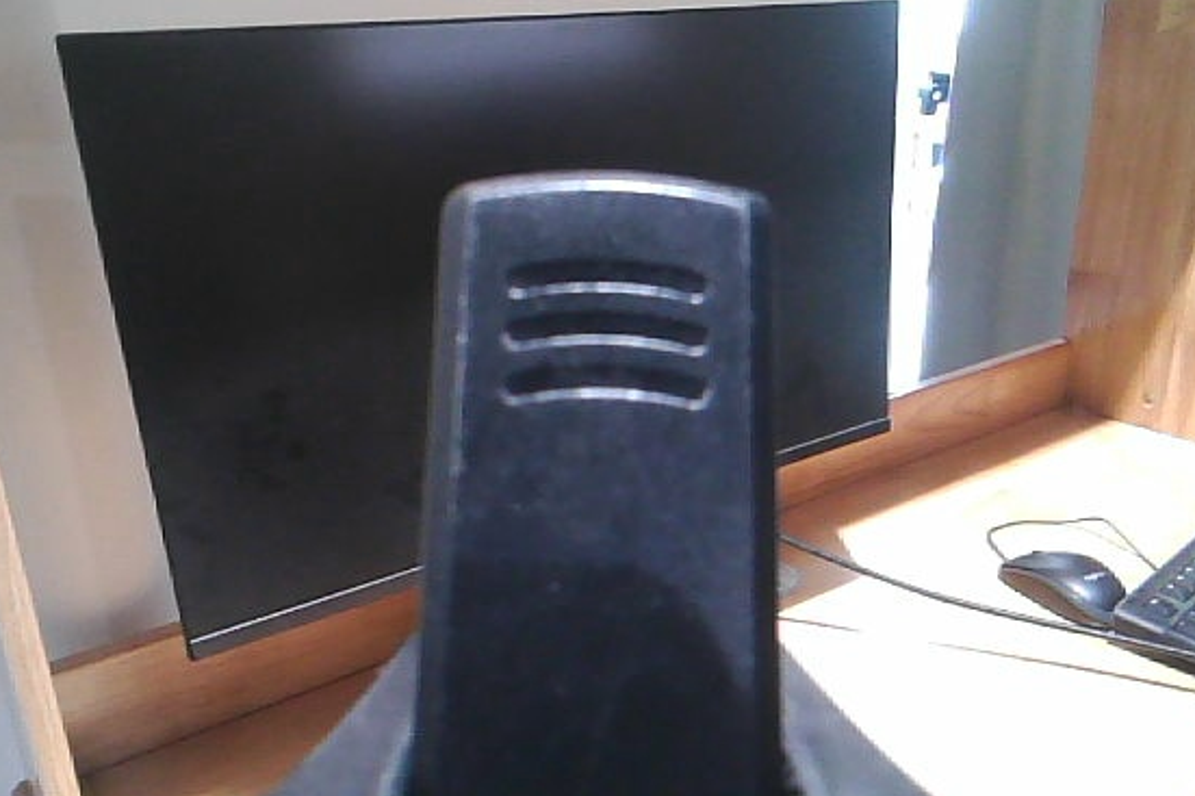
Question: which way does the stapler need to move to get to the black computer mouse? left or right?
Answer: right

Question: which direction in depth does the black computer mouse travel to get to the stapler: farther from the camera or closer to it?
Answer: closer

